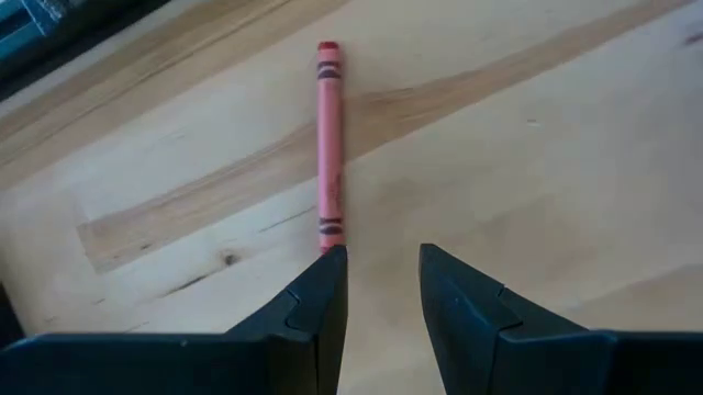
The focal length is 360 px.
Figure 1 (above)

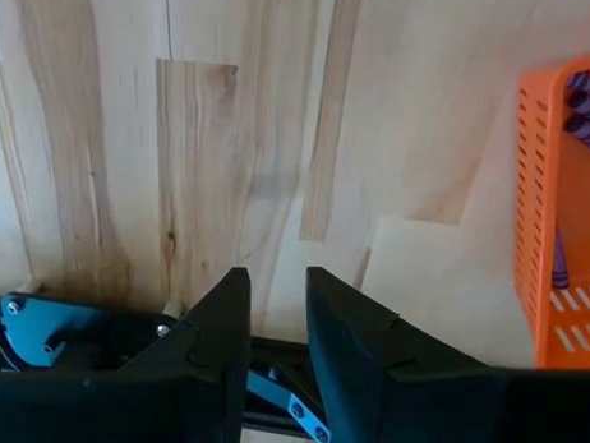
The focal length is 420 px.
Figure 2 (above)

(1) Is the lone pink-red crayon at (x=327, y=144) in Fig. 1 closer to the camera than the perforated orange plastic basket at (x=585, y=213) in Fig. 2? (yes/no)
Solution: Yes.
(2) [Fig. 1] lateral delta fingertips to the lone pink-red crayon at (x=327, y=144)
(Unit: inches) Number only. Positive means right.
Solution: -0.8
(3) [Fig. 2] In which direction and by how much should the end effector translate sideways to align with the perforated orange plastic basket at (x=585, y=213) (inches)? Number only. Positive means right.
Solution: +6.8
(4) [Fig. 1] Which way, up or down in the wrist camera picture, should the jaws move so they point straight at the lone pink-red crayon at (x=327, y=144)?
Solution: up
